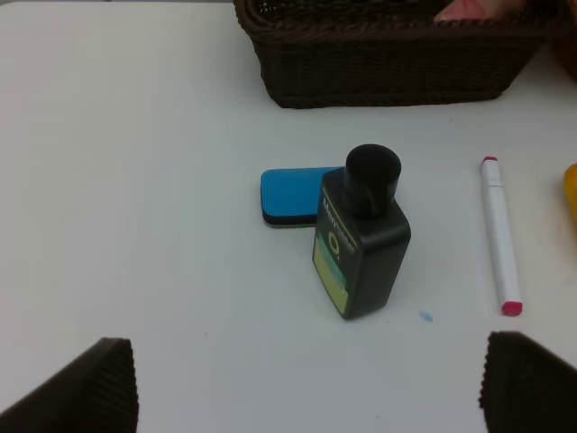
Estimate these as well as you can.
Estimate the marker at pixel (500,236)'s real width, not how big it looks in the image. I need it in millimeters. 18 mm.
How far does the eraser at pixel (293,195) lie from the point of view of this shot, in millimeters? 445 mm.
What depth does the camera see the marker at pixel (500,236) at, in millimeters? 435 mm.
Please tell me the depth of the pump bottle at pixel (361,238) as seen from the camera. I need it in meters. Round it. 0.32 m.
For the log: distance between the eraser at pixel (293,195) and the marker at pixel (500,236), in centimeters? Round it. 17 cm.
